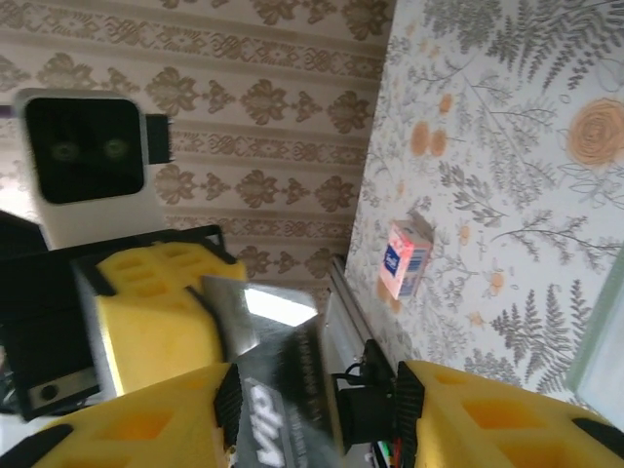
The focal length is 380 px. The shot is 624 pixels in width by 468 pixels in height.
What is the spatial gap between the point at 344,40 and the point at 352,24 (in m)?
0.024

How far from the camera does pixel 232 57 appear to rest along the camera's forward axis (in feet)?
1.791

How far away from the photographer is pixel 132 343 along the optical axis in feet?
0.362

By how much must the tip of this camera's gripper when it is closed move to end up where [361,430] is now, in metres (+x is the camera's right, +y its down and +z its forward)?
(0.050, 0.180, 0.322)

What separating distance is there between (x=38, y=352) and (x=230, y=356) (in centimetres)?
9.3

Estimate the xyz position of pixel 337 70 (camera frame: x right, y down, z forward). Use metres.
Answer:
(0.035, -0.252, 0.586)

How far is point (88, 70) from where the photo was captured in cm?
51.5

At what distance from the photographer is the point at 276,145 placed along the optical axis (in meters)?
0.615

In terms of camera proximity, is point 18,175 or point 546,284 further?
point 18,175

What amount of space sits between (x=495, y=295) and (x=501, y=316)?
17 mm

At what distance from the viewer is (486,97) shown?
327mm

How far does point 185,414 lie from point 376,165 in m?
0.512

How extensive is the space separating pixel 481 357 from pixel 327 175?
0.409 m

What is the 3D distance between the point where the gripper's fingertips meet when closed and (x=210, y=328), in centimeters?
3.6

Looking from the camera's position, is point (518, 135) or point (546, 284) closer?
point (546, 284)

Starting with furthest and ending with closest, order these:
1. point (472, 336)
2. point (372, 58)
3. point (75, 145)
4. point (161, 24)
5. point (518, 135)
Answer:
1. point (372, 58)
2. point (161, 24)
3. point (472, 336)
4. point (518, 135)
5. point (75, 145)

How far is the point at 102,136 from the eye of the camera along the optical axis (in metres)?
0.153

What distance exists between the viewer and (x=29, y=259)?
0.463 ft

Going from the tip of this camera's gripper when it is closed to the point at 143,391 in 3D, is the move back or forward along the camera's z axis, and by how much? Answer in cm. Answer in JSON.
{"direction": "back", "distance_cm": 1.8}

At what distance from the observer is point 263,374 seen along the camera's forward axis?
0.325 ft

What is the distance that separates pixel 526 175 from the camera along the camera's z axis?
281 millimetres

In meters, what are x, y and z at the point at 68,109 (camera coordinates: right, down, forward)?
(-0.094, -0.048, 0.144)

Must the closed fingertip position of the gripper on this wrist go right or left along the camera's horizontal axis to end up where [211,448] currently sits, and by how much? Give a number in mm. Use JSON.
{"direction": "left", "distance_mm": 20}

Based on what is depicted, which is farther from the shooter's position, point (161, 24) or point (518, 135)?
point (161, 24)

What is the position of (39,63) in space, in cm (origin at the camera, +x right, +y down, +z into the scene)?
(-36.5, -22.5, 49.9)

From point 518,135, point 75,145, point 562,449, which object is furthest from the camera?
point 518,135

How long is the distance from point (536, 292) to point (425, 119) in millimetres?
230
